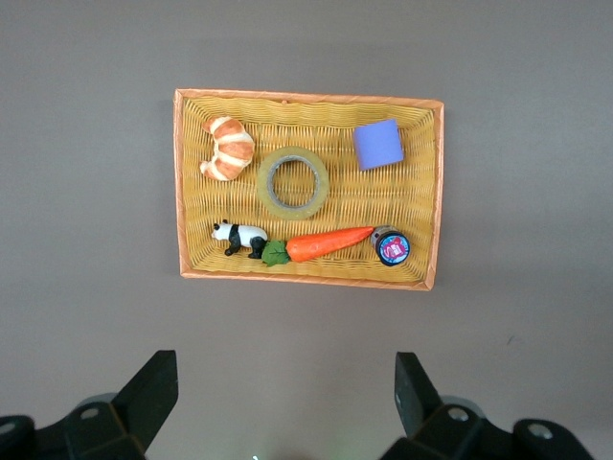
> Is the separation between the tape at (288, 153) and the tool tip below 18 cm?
No
